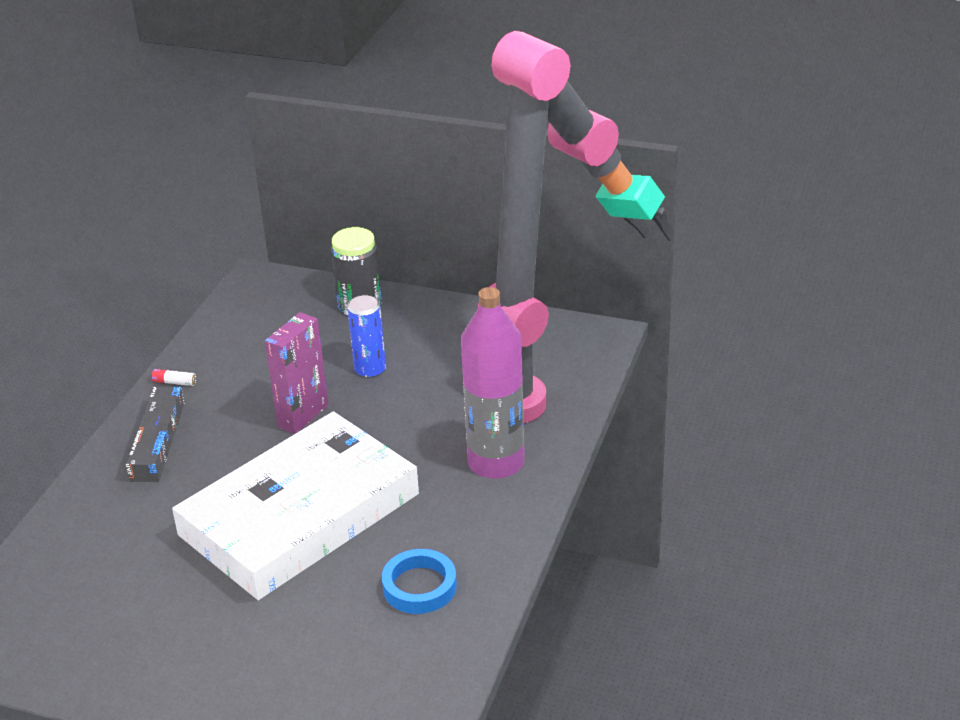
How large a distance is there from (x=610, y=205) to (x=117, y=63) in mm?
3140

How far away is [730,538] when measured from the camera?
10.487ft

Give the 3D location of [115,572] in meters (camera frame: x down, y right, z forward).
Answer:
(0.305, -0.523, 2.183)

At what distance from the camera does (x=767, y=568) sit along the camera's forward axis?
10.242ft

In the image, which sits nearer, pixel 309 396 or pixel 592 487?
pixel 309 396

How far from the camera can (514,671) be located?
9.601 ft

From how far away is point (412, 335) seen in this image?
8.599 feet

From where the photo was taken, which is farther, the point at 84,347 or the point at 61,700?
the point at 84,347

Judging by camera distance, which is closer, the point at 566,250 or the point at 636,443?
the point at 566,250

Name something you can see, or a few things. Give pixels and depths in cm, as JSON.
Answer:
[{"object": "box", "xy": [295, 503], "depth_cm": 220.5}, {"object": "jar", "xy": [355, 266], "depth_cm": 260.2}]

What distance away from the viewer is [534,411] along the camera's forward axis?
2410mm

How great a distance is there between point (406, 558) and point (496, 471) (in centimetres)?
23.2

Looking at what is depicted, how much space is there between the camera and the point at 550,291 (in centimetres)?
280.8

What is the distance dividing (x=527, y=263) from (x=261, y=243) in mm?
2052

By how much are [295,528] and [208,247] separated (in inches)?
85.01

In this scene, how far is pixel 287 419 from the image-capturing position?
2.41m

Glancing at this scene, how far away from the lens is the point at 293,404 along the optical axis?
2.39m

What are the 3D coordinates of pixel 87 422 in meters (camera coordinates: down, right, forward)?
(0.148, -0.927, 3.593)
